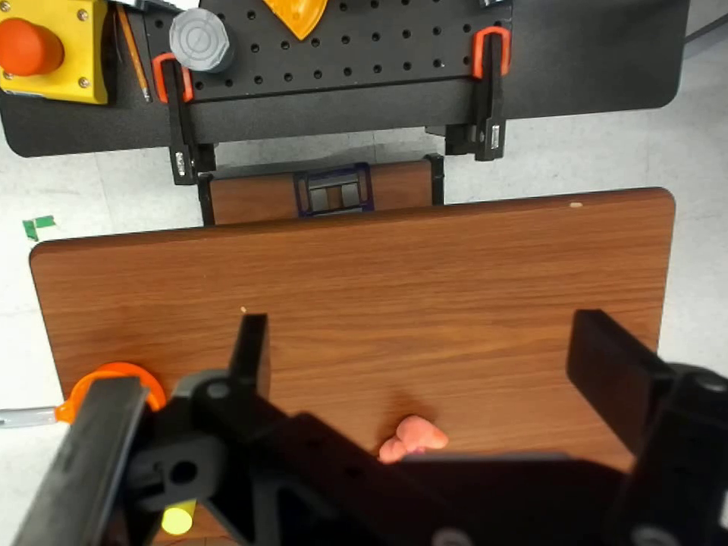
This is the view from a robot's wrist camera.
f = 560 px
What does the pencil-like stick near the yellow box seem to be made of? Wood
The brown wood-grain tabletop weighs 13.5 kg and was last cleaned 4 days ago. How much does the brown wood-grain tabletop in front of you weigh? The brown wood-grain tabletop weighs 13.5 kg.
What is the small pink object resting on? The brown wood-grain tabletop
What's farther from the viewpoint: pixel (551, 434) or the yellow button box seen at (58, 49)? Pixel (551, 434)
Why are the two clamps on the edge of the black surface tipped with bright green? They aren't green; they have orange-red parts.
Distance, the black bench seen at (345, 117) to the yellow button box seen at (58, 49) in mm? Roughly 236 mm
